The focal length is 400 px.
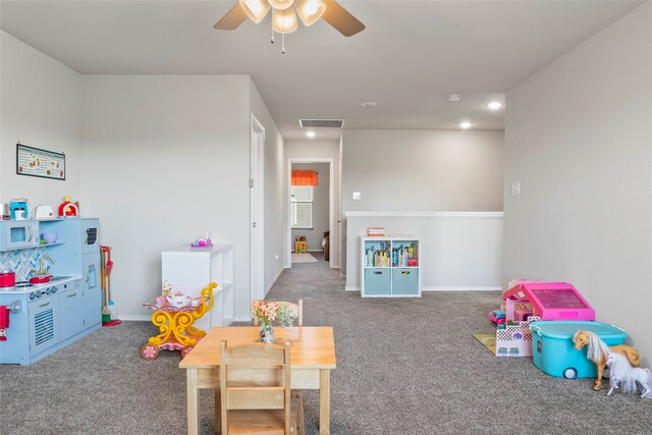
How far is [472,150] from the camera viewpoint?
22.6ft

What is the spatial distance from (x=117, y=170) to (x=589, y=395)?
450 cm

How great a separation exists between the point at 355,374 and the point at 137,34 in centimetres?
308

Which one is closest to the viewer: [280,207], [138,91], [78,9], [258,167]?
[78,9]

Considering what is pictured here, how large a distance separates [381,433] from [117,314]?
130 inches

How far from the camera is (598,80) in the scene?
3156 mm

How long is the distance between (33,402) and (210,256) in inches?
60.9

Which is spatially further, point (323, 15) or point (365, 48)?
point (365, 48)

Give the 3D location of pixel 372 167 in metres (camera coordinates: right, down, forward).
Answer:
(0.78, -0.84, 6.82)

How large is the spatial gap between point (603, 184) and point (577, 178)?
1.06 feet

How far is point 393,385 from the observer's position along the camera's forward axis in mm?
2693

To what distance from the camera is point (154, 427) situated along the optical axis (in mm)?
2164

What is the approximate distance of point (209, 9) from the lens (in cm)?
279

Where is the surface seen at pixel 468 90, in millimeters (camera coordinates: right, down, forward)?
(1636, -1466, 4641)

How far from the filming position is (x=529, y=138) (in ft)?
13.7

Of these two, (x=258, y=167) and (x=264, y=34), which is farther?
(x=258, y=167)

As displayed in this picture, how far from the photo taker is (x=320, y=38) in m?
3.23

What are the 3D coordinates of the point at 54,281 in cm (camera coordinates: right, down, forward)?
(-230, 54, 341)

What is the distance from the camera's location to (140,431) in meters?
2.12

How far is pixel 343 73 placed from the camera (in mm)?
4074

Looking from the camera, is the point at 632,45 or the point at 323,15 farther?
the point at 632,45

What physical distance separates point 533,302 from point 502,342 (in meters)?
0.42

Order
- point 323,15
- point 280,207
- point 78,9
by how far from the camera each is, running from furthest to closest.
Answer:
point 280,207 > point 78,9 > point 323,15
